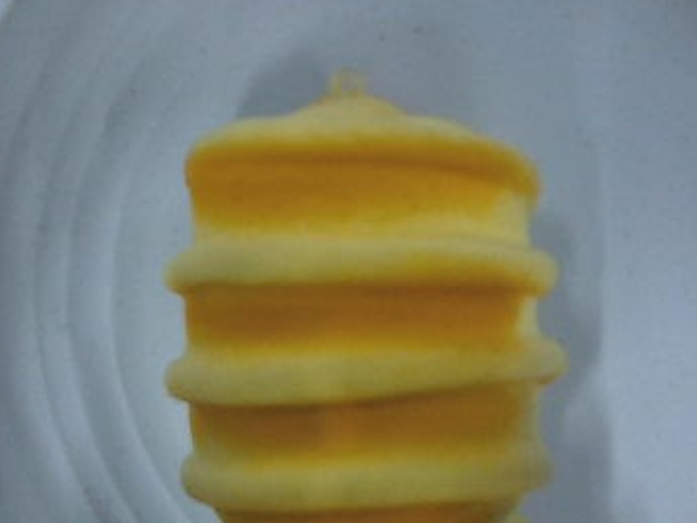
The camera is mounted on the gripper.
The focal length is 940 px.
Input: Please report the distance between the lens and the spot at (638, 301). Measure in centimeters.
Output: 17.7 centimeters.
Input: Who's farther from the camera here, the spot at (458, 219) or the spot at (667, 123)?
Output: The spot at (667, 123).
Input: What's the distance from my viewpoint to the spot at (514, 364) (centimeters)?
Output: 14.1 centimeters.
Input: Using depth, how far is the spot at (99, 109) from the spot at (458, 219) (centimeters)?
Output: 7.5 centimeters.
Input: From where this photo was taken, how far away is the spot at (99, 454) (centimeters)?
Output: 19.0 centimeters.
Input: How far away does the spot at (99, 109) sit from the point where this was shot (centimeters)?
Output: 17.5 centimeters.
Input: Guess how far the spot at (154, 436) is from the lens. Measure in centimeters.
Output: 19.3 centimeters.
